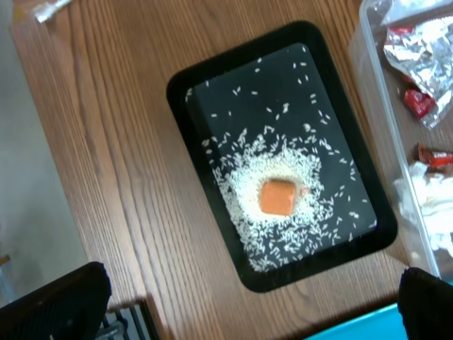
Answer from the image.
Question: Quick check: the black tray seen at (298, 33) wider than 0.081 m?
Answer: Yep

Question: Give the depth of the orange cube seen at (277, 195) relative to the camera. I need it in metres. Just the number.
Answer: 0.356

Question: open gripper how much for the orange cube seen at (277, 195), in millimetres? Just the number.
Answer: 38

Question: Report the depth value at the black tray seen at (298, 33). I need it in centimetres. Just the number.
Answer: 36.6

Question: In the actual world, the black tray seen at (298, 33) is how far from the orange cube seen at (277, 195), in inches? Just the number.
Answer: 7.7

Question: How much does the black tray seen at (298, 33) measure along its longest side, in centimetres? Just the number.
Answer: 29.0

